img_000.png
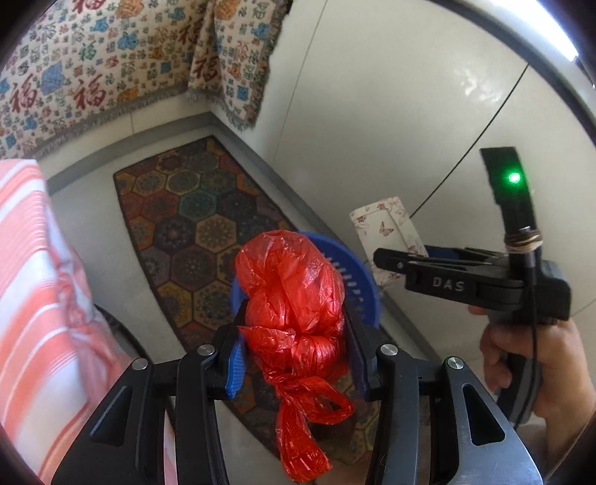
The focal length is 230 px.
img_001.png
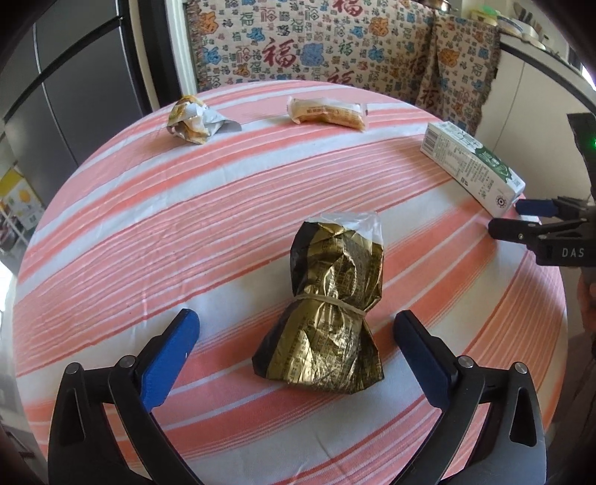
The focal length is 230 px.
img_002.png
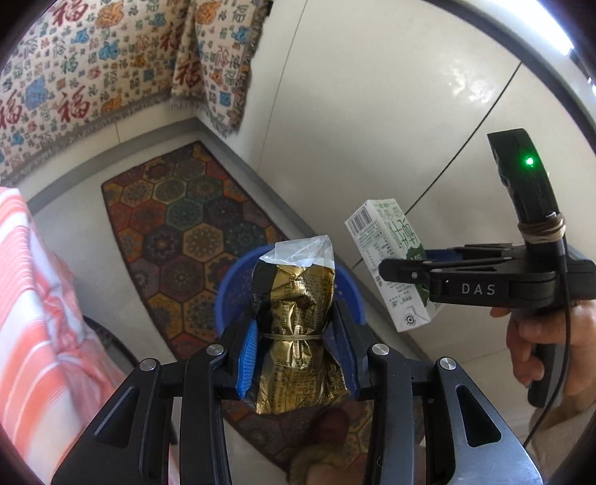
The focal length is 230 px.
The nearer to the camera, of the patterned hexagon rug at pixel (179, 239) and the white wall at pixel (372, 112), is the white wall.
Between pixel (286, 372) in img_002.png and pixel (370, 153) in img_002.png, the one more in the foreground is pixel (286, 372) in img_002.png.
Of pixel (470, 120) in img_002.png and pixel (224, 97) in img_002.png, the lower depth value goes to pixel (470, 120) in img_002.png.
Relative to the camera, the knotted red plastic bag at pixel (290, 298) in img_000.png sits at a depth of four inches.
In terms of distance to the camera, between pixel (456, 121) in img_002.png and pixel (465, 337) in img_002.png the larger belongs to pixel (465, 337) in img_002.png.
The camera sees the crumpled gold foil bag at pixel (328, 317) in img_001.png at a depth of three inches.
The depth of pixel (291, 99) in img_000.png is twenty inches.
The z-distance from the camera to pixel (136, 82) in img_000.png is nineteen inches.
